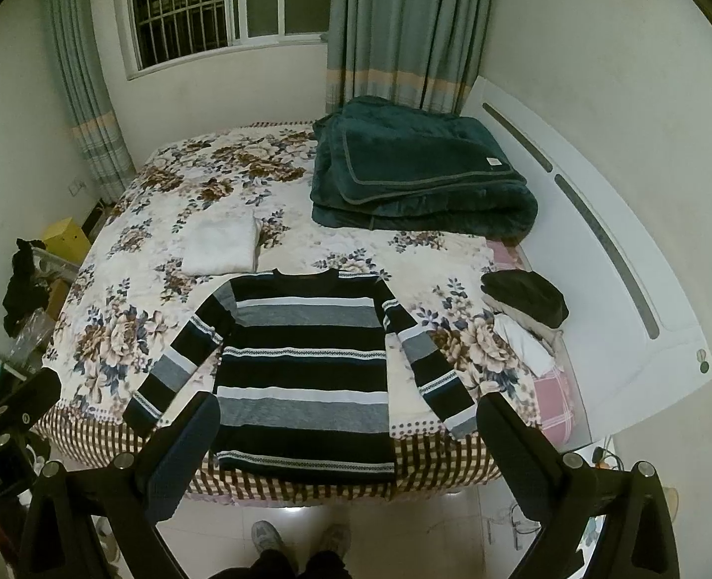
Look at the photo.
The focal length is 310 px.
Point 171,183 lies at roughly 120cm from the camera.
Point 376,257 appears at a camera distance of 101cm.
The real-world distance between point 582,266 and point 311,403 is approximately 95cm.
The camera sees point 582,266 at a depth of 81cm.
